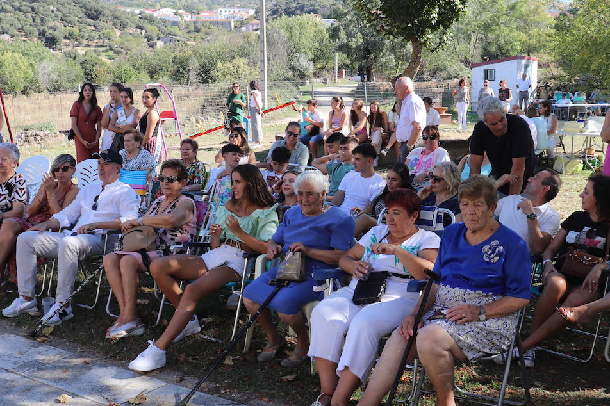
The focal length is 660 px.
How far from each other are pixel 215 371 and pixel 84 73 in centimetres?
5209

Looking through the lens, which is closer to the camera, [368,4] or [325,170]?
[325,170]

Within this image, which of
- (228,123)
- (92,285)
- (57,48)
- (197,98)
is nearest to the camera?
(92,285)

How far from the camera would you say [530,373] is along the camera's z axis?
4.02 m

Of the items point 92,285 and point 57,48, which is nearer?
point 92,285

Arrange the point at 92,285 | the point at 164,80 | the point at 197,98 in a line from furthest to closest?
the point at 164,80
the point at 197,98
the point at 92,285

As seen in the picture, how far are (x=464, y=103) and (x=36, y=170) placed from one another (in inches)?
544

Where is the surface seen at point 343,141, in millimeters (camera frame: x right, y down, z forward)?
(393, -636, 6757)

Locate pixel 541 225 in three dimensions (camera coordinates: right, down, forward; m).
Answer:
(1.63, 0.15, 4.50)

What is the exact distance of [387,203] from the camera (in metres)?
3.84

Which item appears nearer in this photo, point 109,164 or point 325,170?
point 109,164

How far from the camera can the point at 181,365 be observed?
4.43 m

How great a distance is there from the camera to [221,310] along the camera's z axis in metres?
5.30

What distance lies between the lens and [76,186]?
237 inches

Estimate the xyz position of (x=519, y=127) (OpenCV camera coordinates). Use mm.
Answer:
(1730, -605, 5250)

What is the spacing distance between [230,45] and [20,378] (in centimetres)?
4775

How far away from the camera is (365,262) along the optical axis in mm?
3903

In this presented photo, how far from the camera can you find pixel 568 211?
306 inches

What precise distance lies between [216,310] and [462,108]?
14555mm

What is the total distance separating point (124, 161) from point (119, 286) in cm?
235

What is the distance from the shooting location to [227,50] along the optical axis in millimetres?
46649

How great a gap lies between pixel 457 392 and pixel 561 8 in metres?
18.6

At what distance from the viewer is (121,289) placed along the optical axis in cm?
498
